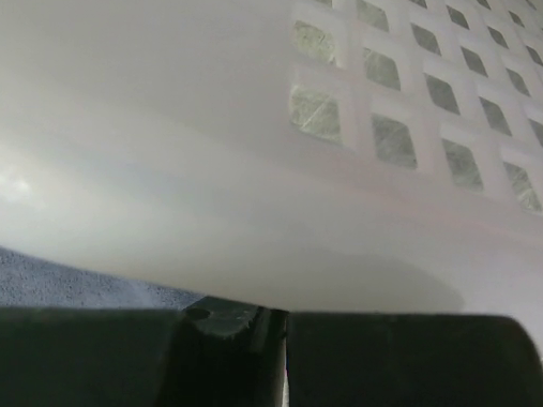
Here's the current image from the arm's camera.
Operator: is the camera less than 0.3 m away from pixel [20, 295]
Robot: yep
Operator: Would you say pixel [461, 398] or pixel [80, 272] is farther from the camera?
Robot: pixel [80, 272]
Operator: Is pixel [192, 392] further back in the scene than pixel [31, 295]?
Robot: nope
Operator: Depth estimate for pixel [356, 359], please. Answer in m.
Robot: around 0.032 m
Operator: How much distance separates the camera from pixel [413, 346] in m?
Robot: around 0.032 m
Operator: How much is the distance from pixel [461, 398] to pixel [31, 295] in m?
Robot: around 0.231 m
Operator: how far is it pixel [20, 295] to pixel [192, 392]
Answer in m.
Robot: around 0.211 m
